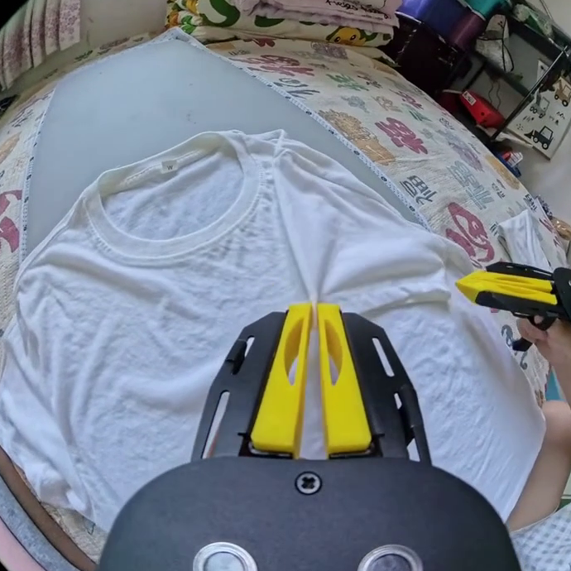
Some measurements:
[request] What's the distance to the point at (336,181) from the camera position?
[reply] The camera is 30.7 cm from the point at (336,181).
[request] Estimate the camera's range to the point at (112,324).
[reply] 18.6 cm.
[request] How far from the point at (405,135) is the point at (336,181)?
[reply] That's roughly 37.4 cm.
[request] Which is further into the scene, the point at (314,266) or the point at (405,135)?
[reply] The point at (405,135) is the more distant one.
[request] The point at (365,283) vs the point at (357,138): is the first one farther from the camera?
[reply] No.
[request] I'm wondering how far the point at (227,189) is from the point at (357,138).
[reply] Around 30.3 cm.
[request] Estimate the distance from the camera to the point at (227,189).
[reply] About 26.9 cm from the camera.
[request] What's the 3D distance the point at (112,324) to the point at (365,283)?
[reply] Straight line: 26.6 cm.
